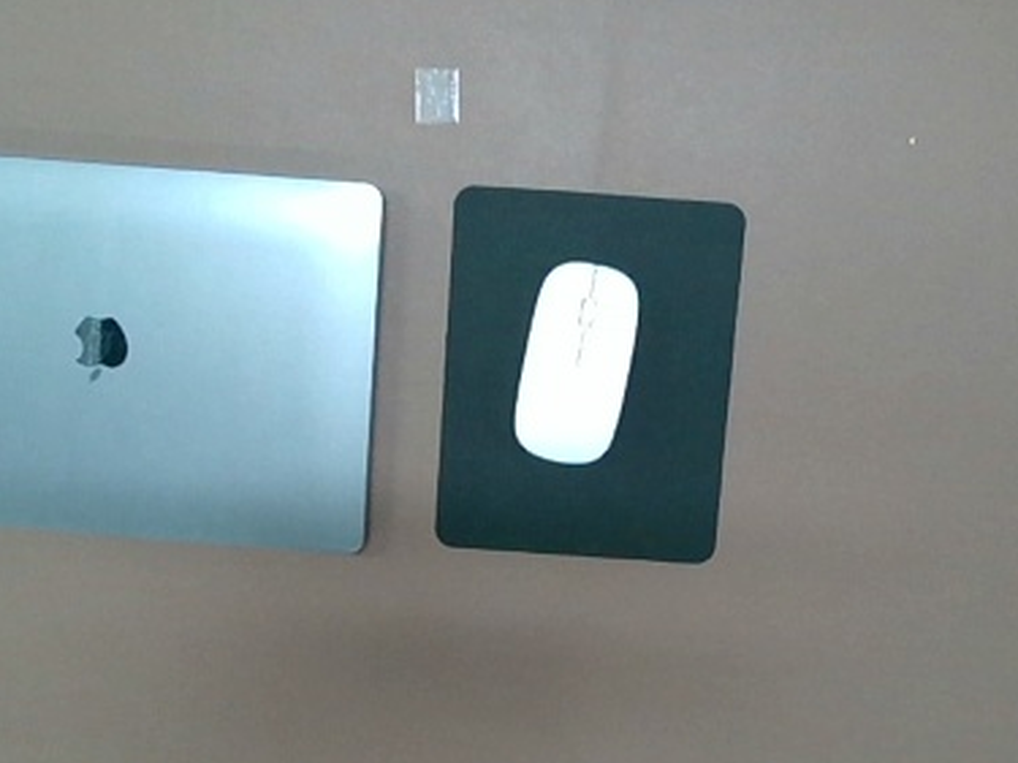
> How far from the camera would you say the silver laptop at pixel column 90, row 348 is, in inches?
around 23.4 in
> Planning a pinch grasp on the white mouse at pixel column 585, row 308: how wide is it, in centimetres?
around 6.0 cm
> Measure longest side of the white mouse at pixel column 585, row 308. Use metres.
around 0.115 m
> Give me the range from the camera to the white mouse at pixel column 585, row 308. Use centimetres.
around 59.8 cm
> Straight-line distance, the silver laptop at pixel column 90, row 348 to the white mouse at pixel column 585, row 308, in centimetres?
around 28.0 cm
